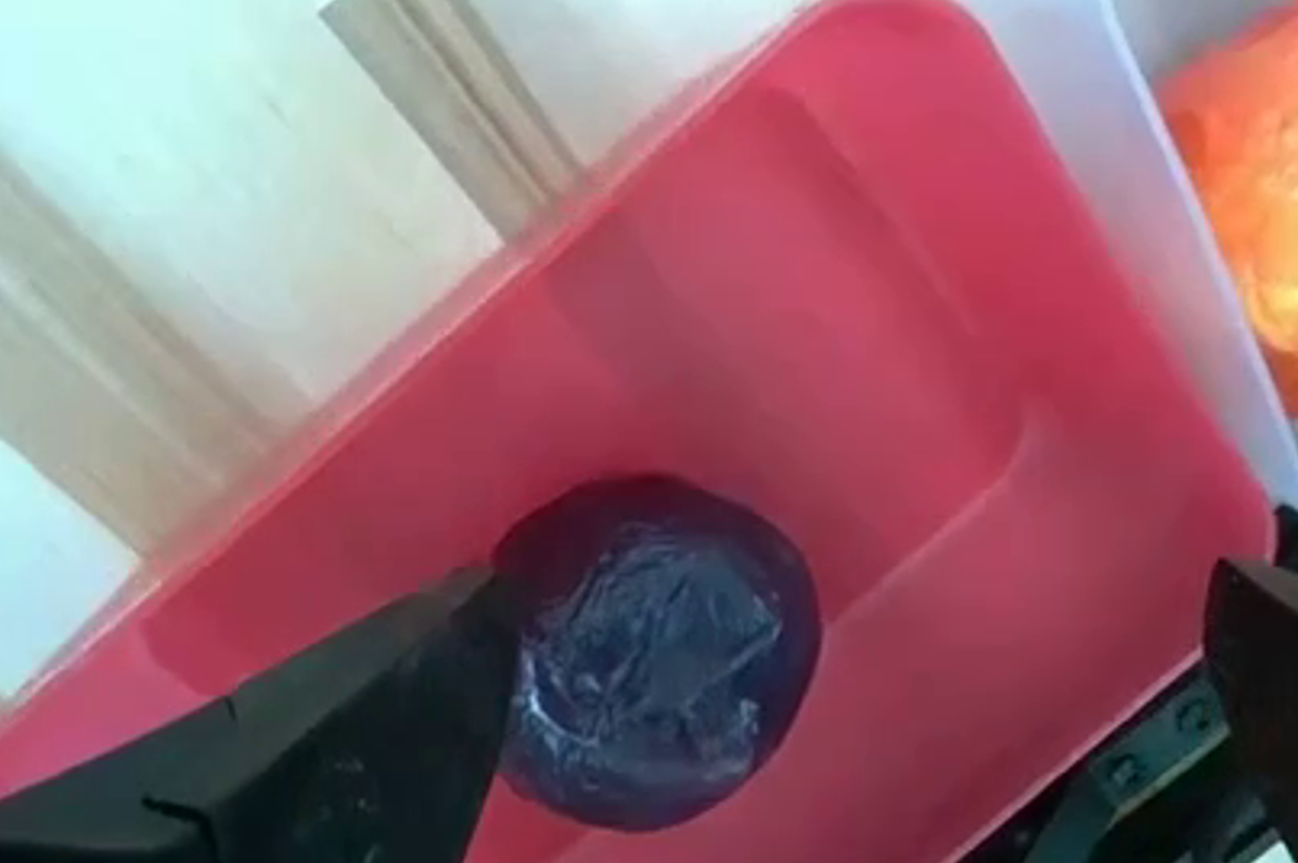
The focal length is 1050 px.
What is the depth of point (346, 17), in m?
0.17
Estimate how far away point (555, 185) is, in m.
0.19
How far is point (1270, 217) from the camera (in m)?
0.17
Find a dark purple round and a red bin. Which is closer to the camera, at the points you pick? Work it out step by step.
Dark purple round: pixel (661, 655), depth ~ 16.7 cm
Red bin: pixel (787, 268), depth ~ 20.7 cm
Comparison: 16.7 < 20.7
Closer: dark purple round
